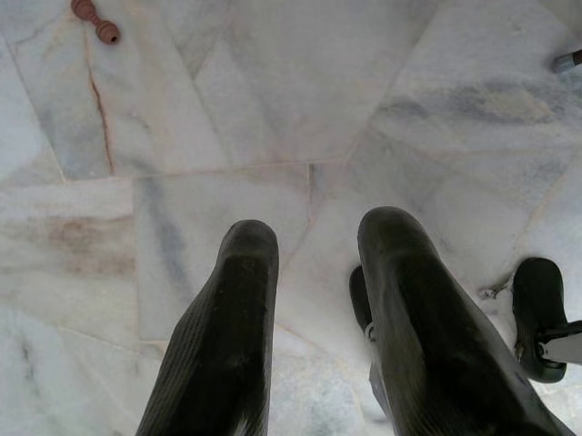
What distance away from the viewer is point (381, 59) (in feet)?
2.09

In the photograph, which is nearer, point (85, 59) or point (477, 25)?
point (477, 25)

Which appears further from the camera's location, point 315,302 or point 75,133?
point 75,133

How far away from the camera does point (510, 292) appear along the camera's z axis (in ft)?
1.96

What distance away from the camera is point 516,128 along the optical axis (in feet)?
1.99

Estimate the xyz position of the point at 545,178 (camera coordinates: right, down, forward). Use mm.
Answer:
(409, -65, 599)

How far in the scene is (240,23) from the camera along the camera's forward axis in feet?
2.20

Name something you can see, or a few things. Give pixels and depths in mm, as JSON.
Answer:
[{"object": "floor", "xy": [273, 99], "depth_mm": 658}]

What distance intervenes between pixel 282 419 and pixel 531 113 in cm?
66.7

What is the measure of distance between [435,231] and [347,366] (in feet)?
0.90

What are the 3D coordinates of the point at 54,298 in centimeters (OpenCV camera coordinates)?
(-46.5, 15.5, 71.4)

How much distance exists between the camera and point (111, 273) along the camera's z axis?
2.286ft

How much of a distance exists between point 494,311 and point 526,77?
38.9 cm

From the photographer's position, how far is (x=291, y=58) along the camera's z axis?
65.6cm

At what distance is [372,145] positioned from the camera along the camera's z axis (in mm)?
633

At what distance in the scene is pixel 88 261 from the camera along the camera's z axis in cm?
70.5

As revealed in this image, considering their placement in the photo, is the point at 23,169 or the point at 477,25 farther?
the point at 23,169

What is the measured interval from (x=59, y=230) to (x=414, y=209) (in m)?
0.67
